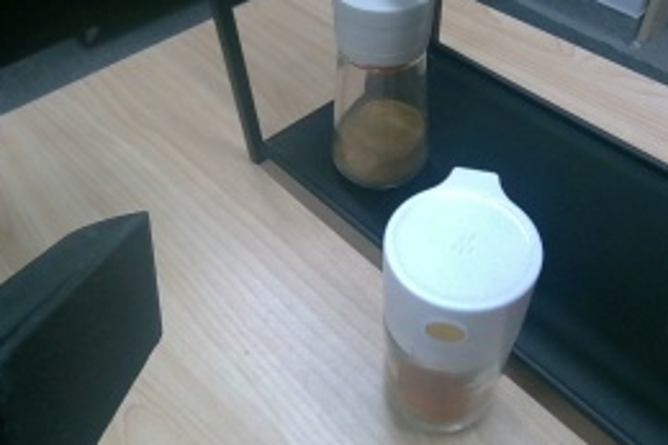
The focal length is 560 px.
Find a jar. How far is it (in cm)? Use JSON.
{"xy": [456, 299], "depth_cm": 21.9}
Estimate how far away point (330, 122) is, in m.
0.485
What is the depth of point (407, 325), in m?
0.237
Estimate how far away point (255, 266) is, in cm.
39.9
